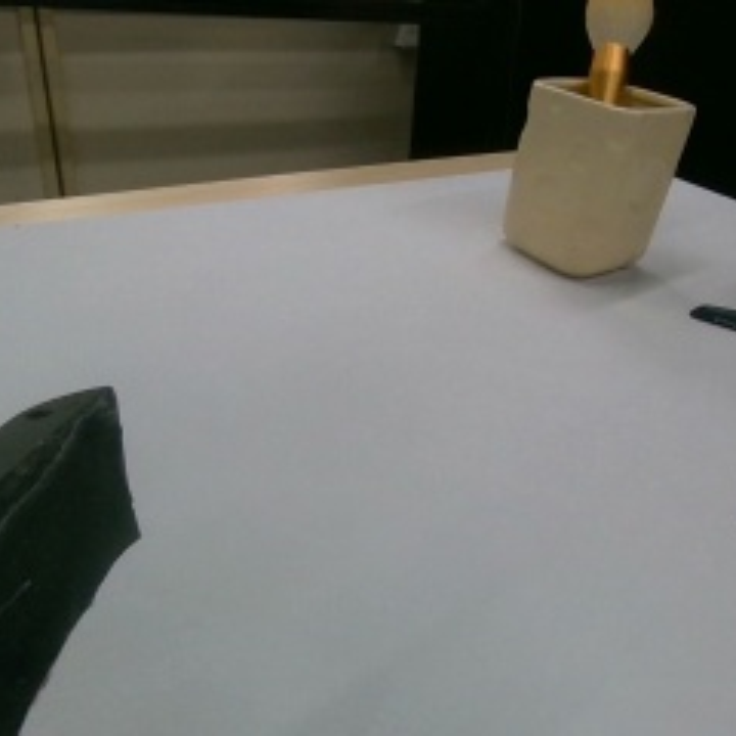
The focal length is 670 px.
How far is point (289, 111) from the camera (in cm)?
169.7
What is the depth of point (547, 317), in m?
0.387
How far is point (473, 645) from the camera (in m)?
0.201
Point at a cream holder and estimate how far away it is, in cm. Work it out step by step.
Position in the image: (599, 151)
Opposite edges: (571, 275), (612, 105)
Span in the image = sqrt((612 - 571)^2 + (275 - 105)^2) = 175 px
Real span ≈ 10.4 cm
Distance = focal length * real span / span in the image = 670 * 10.4 / 175 = 39.8 cm
